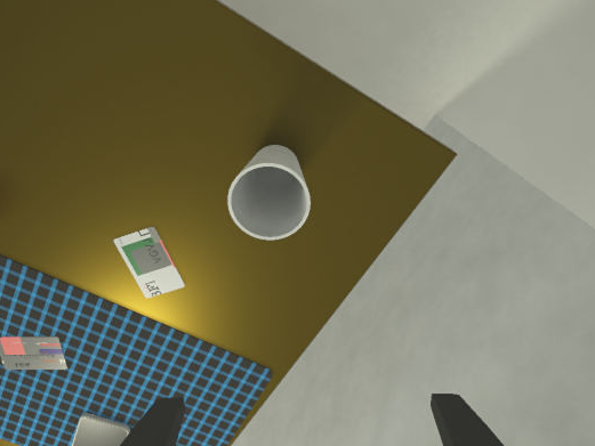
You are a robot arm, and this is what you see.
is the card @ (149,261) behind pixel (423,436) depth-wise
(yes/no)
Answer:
no
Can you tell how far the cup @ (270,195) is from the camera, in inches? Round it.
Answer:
19 inches.
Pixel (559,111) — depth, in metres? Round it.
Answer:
The camera is 1.19 metres from pixel (559,111).
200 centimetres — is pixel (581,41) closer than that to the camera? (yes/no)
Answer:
yes
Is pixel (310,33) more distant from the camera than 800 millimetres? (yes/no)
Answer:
yes
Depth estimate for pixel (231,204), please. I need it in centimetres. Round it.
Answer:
40 centimetres or so.
